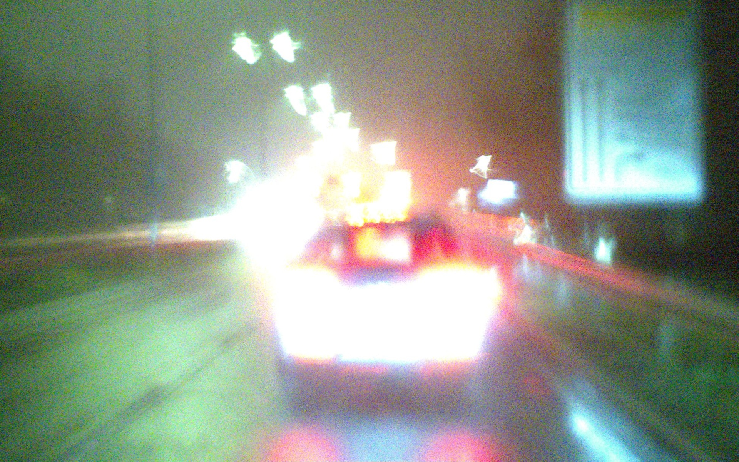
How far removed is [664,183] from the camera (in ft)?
69.6

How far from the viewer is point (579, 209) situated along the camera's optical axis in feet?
70.0

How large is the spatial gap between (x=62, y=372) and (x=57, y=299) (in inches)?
410

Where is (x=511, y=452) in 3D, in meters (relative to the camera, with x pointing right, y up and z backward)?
(0.94, -1.46, -8.54)

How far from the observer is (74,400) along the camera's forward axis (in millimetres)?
10569

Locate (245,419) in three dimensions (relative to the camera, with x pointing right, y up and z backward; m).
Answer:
(-0.89, -1.41, -9.65)

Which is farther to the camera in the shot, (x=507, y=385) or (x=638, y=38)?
(x=638, y=38)

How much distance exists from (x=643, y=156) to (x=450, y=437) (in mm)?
13016

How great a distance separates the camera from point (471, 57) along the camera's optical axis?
21.4 m

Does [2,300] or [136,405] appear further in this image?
[2,300]

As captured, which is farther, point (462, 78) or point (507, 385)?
point (462, 78)

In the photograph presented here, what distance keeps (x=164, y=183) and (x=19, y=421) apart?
2810 cm

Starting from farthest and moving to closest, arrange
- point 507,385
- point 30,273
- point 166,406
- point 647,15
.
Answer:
point 30,273
point 647,15
point 166,406
point 507,385

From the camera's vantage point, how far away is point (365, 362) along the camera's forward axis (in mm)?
9723

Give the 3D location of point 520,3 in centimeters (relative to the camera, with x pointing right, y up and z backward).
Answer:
(249, 360, -2147)

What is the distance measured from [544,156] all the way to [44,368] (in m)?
10.9

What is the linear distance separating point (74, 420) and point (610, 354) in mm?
6159

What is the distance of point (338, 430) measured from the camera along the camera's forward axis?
9369 millimetres

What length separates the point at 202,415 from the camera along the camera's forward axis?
32.4 feet

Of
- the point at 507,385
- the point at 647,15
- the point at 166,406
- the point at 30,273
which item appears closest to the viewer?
the point at 507,385

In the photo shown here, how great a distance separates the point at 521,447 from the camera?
861 cm

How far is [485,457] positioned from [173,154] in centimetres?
3011

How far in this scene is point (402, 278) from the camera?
990cm
